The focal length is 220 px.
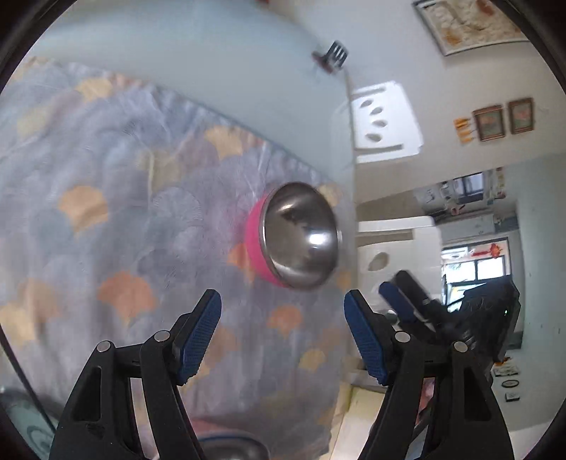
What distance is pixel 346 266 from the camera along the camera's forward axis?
362 mm

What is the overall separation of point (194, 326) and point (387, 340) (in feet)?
0.26

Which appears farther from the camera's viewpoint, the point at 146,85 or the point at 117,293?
the point at 146,85

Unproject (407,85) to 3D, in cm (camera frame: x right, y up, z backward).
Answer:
(51.7, 62.3, -61.9)

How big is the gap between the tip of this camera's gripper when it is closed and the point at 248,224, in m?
0.12

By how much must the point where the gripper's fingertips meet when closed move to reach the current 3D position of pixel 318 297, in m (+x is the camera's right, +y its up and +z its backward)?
(0.053, -0.053, -0.175)

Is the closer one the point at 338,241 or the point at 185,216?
the point at 185,216

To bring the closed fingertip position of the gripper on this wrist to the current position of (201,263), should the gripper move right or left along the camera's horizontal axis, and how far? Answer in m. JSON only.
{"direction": "left", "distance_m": 0.080}

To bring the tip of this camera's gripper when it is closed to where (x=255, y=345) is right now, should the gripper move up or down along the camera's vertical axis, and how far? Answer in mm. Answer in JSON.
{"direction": "down", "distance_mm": 89}

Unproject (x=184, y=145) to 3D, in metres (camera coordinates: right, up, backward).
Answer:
(-0.103, 0.097, -0.199)

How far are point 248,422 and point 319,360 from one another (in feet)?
0.47

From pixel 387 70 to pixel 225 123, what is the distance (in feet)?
2.55

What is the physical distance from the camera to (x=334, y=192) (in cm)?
37.1

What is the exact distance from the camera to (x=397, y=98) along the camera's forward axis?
1.679ft

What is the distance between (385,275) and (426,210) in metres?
3.89

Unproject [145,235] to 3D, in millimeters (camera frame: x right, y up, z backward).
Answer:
(-122, 1, -168)

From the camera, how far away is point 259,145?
0.885 ft

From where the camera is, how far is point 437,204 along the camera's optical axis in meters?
3.15

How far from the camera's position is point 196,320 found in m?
0.08

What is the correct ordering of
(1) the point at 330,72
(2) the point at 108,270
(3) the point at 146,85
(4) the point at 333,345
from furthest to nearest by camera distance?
(1) the point at 330,72, (4) the point at 333,345, (3) the point at 146,85, (2) the point at 108,270

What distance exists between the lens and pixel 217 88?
0.24m

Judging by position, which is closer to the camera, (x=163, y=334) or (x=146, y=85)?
(x=163, y=334)

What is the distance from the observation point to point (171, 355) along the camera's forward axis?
6.6 cm

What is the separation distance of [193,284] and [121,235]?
0.08 meters

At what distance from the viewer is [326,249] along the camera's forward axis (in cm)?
24.8

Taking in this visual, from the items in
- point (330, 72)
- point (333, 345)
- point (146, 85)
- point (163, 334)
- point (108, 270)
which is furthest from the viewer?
point (330, 72)

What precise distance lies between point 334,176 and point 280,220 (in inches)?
8.36
